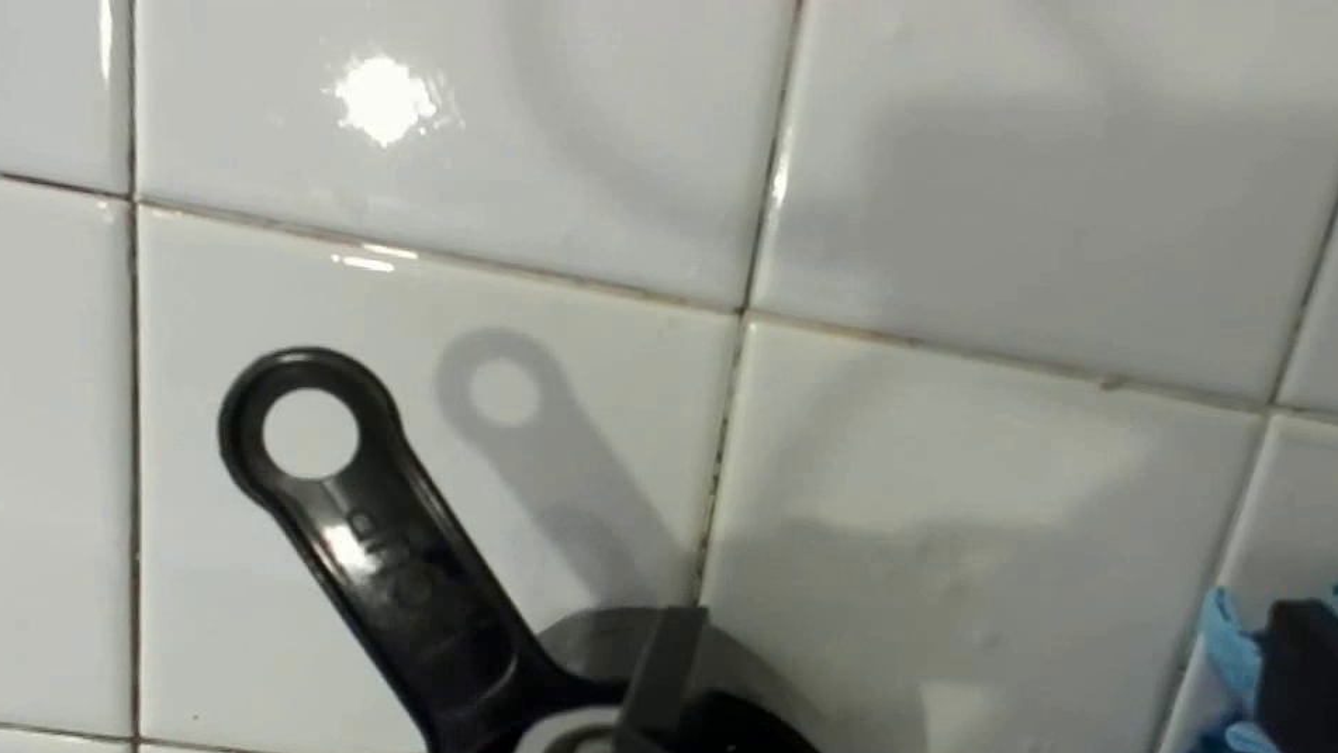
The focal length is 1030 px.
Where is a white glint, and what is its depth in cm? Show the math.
Pixel: (389, 103)
Edge pixels: (360, 129), (408, 71)
Size in pixels = √((408 − 360)² + (129 − 71)²) = 75 px
Real size ≈ 1.3 cm
Depth = focal length × real size ÷ size in pixels = 1030 × 1.3 ÷ 75 = 17.9 cm
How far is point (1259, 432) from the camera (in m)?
0.214
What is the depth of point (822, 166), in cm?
19.1
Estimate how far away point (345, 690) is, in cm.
21.8
